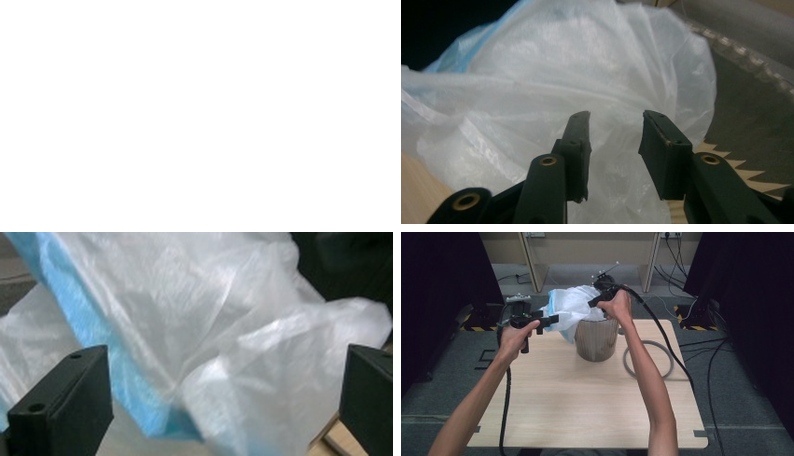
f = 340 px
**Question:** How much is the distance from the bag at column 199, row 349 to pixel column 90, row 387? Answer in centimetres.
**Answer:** 9.3

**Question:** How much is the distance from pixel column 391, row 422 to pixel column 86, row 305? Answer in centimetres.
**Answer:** 14.6

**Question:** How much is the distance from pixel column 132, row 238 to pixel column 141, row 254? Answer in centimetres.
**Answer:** 1.2

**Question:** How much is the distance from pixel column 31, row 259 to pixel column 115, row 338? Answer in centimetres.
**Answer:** 6.8

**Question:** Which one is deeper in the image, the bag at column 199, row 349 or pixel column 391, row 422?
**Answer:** bag at column 199, row 349

